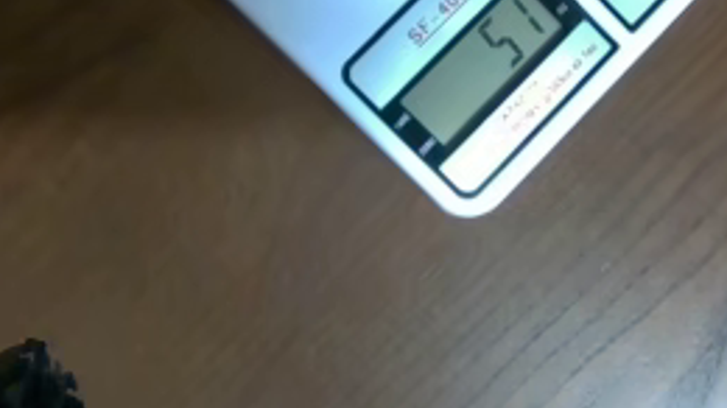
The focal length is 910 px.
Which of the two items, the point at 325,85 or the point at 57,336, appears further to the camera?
the point at 57,336

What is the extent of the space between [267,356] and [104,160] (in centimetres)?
7.7

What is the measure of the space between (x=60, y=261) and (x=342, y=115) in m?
0.094

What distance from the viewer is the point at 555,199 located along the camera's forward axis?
28.5cm

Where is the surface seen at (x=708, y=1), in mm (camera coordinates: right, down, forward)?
(114, -66, 283)

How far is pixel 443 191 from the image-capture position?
0.271m

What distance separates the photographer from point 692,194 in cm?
28.3

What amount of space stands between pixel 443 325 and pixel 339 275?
1.39 inches

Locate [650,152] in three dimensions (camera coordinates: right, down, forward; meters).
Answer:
(0.092, -0.016, 0.284)

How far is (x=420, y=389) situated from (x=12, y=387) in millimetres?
200

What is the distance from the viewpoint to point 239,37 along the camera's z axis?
0.290 meters

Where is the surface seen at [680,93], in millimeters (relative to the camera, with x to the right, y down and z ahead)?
(103, -35, 284)

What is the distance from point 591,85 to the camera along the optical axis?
27.0 cm

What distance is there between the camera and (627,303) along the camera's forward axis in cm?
28.4

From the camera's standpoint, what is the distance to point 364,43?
0.873ft

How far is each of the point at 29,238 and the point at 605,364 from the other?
17.9cm

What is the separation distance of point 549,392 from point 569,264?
0.040 meters

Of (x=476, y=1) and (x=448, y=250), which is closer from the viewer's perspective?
(x=476, y=1)

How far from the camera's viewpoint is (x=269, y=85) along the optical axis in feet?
0.948

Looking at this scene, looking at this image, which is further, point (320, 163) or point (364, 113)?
point (320, 163)

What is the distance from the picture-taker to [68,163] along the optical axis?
292 mm
